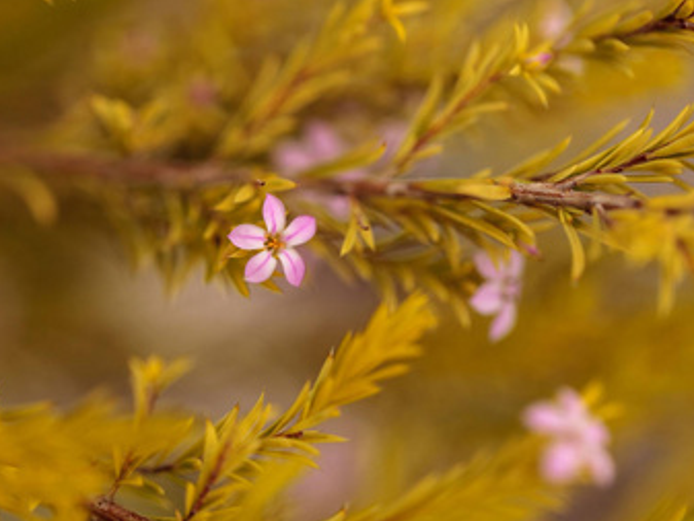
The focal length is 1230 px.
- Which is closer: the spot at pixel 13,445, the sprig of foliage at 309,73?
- the spot at pixel 13,445
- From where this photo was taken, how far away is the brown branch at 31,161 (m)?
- 0.172 m
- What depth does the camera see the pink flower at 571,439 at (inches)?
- 6.1 in
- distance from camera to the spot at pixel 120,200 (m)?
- 0.157 m
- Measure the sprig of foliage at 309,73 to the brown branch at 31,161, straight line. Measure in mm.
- 45 mm
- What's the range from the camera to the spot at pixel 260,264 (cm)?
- 12.2 cm
